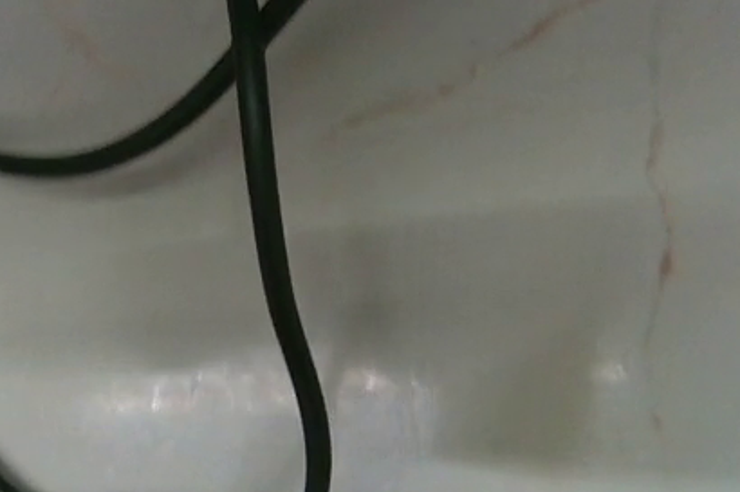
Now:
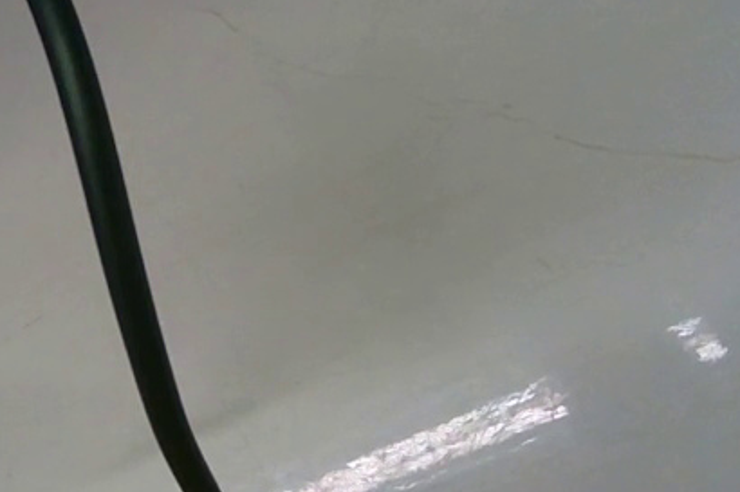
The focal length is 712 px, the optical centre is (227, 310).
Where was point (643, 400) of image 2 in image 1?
out of view
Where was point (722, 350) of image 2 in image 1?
out of view
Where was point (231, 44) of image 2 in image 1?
out of view
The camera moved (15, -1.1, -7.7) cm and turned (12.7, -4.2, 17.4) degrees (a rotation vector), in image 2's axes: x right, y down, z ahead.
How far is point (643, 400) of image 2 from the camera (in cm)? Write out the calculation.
In image 1: out of view, so can't triangulate
Depth by eye ≈ 13.2 cm
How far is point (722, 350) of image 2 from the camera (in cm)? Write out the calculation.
In image 1: out of view, so can't triangulate
Depth by eye ≈ 12.7 cm
